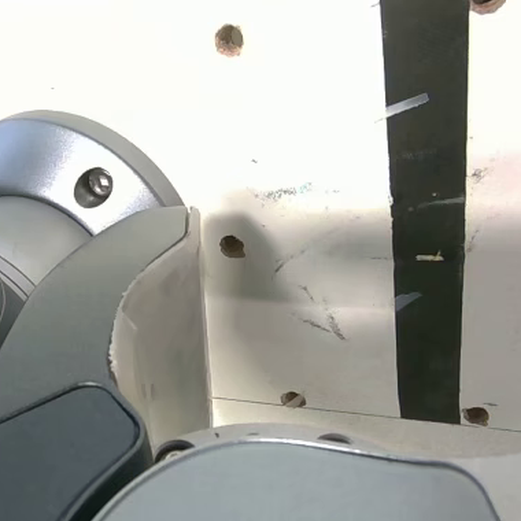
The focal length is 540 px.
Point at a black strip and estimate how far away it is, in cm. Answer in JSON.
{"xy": [428, 181], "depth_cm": 15.2}
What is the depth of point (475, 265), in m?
0.160
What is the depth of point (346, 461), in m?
0.057
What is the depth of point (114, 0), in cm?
15.7
